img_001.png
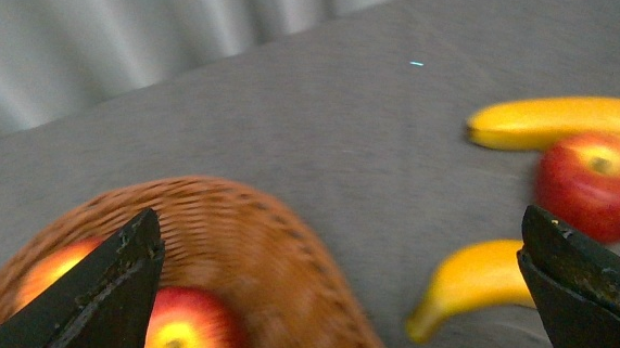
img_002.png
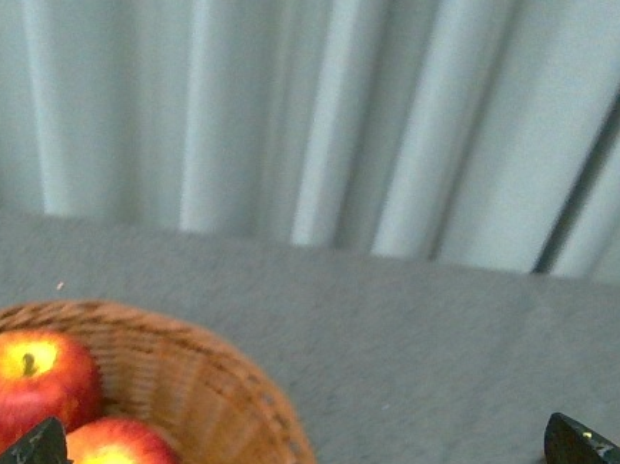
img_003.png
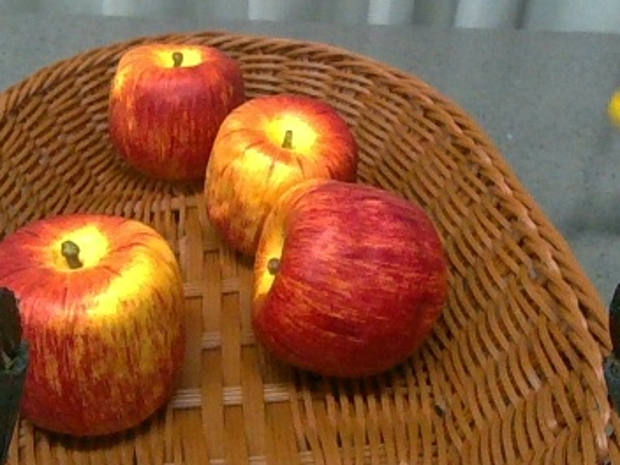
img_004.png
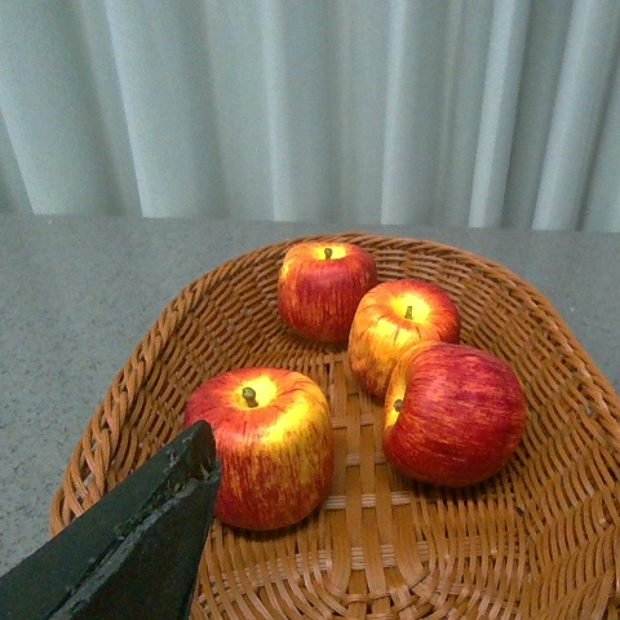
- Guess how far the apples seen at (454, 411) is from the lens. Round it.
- 23 cm
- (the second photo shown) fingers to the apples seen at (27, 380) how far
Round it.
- 20 cm
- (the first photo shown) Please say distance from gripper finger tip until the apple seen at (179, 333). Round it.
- 17 cm
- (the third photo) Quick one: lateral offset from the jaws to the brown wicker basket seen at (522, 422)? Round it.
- 8 cm right
